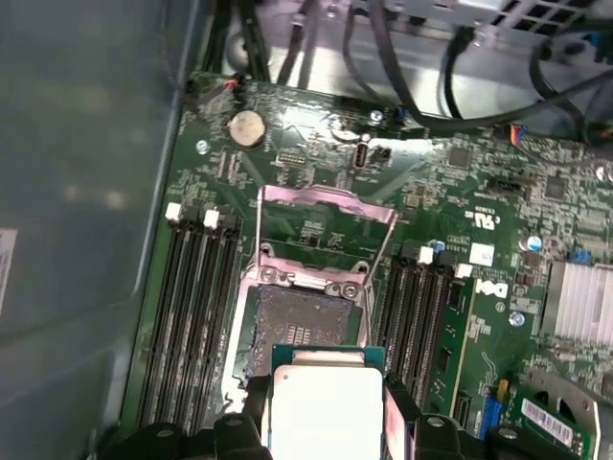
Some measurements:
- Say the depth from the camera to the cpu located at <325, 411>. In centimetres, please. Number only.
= 14.5
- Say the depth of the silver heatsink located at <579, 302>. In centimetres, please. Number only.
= 20.6
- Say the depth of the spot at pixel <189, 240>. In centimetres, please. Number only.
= 21.1
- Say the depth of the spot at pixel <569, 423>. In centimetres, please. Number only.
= 15.7
